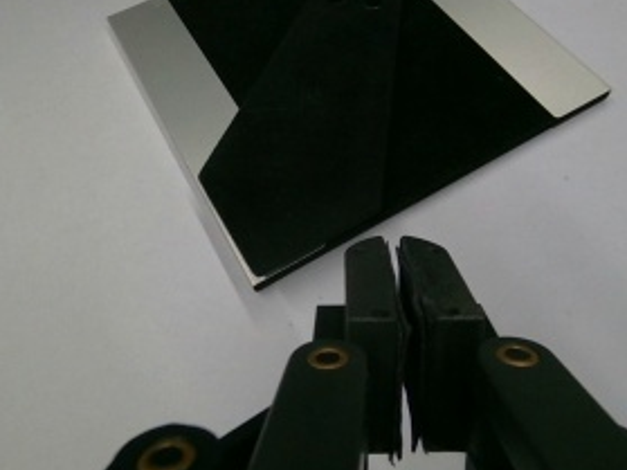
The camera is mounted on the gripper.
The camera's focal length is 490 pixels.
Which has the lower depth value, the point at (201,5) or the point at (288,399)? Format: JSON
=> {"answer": "point at (288,399)"}
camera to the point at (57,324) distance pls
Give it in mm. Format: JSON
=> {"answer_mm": 172}
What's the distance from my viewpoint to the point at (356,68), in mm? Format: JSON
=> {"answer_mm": 206}
